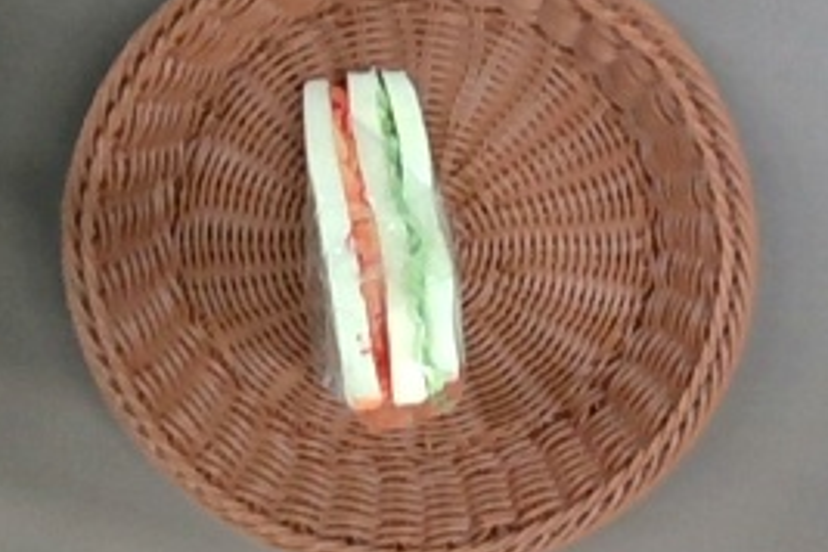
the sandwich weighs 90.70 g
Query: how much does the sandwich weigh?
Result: 90.70 g
Query: How far is the sandwich at pixel [379, 240] from where the picture was taken?
Result: 18.7 inches
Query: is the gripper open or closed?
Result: can't tell, no gripper in view
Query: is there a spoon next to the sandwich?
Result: no, there isn't
Query: Tell me how wide the sandwich at pixel [379, 240] is.
Result: 2.1 inches
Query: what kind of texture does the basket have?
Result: it has a woven wicker texture with strands radiating out from the middle.
